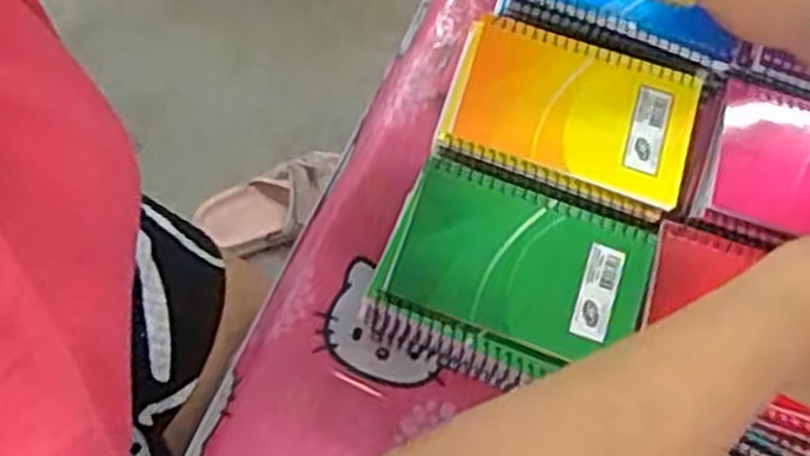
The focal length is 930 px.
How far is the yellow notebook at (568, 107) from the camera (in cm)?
53.9
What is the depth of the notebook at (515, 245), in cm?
51.0
